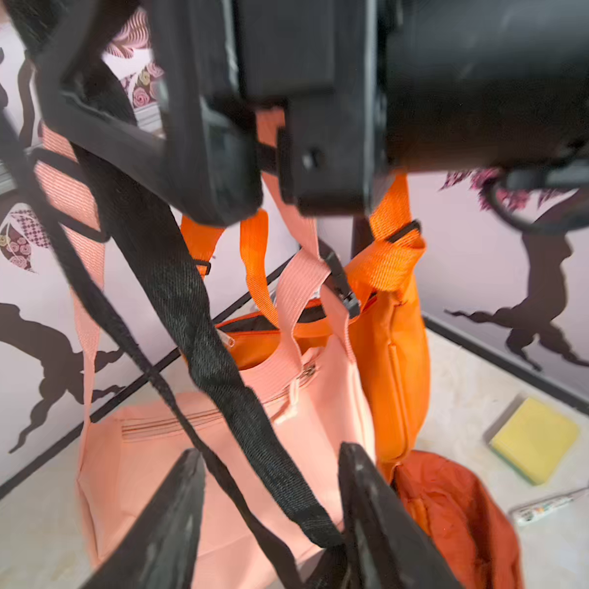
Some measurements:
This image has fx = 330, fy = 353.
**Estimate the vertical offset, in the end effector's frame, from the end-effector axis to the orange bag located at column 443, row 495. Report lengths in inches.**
down by 12.6

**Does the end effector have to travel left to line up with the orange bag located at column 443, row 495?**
No.

